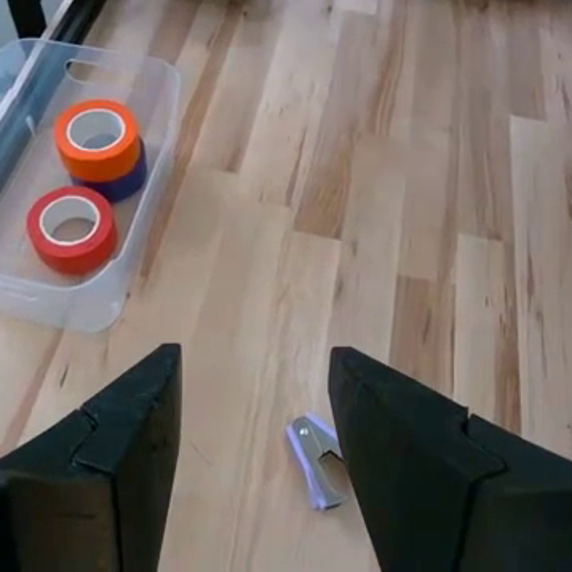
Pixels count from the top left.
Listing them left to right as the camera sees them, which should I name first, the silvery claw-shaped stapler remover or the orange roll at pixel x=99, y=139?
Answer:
the orange roll
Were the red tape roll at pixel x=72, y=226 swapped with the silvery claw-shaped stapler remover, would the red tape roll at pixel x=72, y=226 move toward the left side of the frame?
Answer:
no
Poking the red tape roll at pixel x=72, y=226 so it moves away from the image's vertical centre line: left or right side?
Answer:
right
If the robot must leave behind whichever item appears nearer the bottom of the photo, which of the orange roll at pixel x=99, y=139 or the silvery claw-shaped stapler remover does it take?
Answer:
the orange roll
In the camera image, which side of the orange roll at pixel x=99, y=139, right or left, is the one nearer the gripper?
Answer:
right
